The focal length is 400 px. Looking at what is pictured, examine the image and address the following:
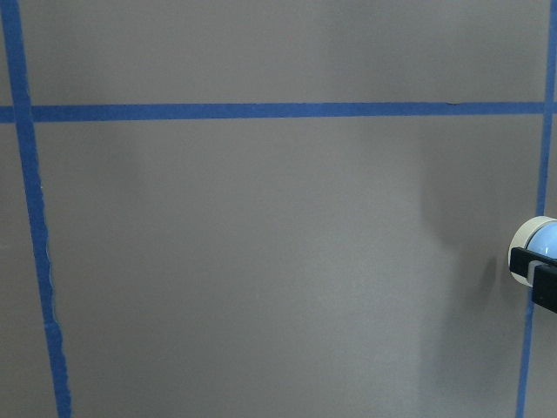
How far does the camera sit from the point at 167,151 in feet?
0.889

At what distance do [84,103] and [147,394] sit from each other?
209mm

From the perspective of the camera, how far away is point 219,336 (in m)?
0.304

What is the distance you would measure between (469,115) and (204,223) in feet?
0.747

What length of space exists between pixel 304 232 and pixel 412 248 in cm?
9.6

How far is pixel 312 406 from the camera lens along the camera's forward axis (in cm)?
33.6

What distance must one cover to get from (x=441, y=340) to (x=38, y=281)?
1.062ft

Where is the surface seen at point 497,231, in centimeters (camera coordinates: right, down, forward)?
(19.2, 1.8, 35.3)

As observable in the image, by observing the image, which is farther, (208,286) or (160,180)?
(208,286)

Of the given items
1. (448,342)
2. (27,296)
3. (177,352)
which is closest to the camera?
(27,296)

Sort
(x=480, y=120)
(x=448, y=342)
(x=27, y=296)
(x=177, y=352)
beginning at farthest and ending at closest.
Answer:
(x=448, y=342)
(x=480, y=120)
(x=177, y=352)
(x=27, y=296)

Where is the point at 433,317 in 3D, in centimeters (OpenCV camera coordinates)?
(13.5, 9.3, 35.2)

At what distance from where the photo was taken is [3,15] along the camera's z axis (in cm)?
23.4

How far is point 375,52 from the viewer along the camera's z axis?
297 mm

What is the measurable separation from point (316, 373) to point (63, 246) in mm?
214

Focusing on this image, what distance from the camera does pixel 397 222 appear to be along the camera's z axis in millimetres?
326

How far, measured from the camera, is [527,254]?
341 mm

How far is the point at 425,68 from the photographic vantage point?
0.309 metres

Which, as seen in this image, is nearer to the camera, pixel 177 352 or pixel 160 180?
pixel 160 180

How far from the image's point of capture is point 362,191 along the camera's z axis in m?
0.313

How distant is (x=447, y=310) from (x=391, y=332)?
0.185ft

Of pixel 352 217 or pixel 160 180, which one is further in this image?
pixel 352 217

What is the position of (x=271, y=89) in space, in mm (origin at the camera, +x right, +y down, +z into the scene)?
(-5, -85, 282)
